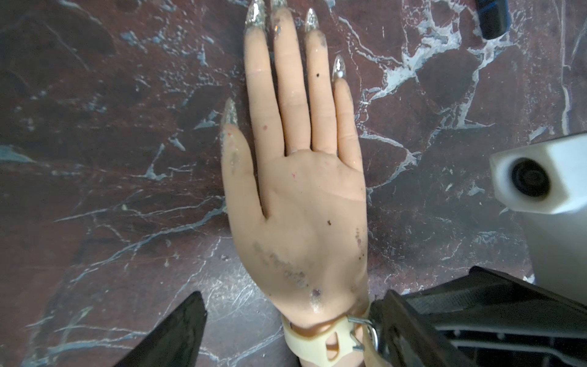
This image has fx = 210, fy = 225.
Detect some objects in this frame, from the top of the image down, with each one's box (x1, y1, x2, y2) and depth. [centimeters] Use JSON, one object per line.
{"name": "mannequin hand", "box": [222, 0, 368, 334], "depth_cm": 11.5}
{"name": "cream plastic strap", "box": [282, 315, 357, 367], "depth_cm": 12.0}

